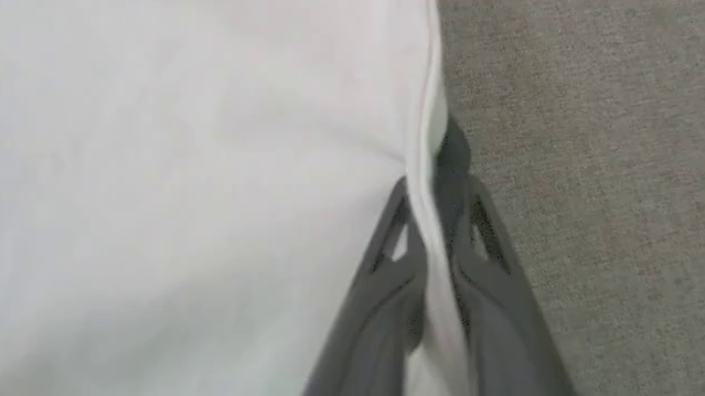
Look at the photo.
**Question:** depth of point (668,296)
(a) 15 centimeters (b) 29 centimeters
**Answer:** a

**Question:** Would you say point (327,110) sits under 30 centimeters away from the camera?
(a) No (b) Yes
**Answer:** b

**Question:** how far apart point (599,257) and point (327,110)
(a) 9 centimeters (b) 6 centimeters
**Answer:** a

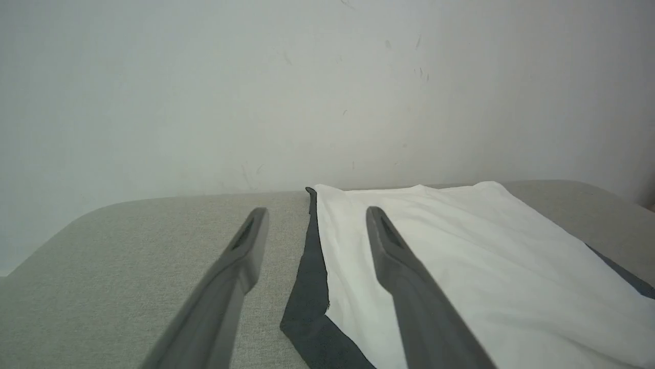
**Question:** depth of point (431,229)
(a) 18 centimeters (b) 34 centimeters
**Answer:** b

**Question:** Would you say the garment seen at (460,255) sits under 50 centimeters away from the camera?
(a) No (b) Yes
**Answer:** b

**Question:** how far apart the garment seen at (460,255) and point (410,300)
(a) 41 centimeters (b) 19 centimeters (c) 28 centimeters
**Answer:** c

